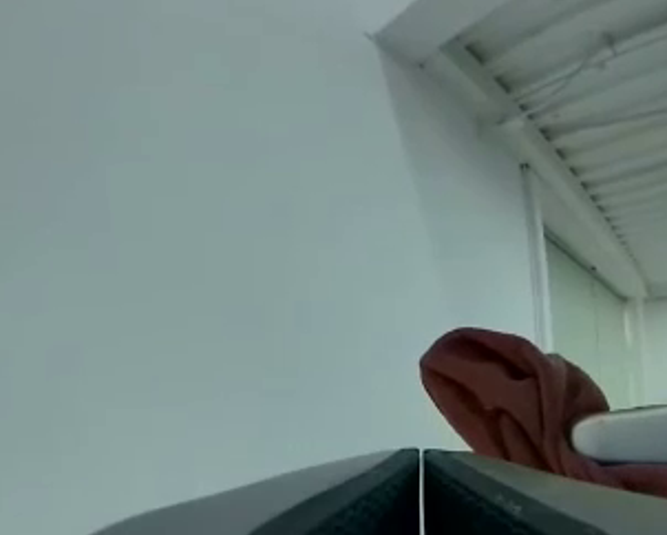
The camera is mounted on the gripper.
Query: please estimate depth for pixel column 661, row 21
I need it in mm. Roughly is fine.
Result: 760 mm
Query: How far is pixel column 604, row 113 from me, looking through this camera, in mm? Roughly is fine.
Result: 1284 mm
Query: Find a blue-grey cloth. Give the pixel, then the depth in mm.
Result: not found
Query: Where in the image can you see the cloth?
Result: column 515, row 405
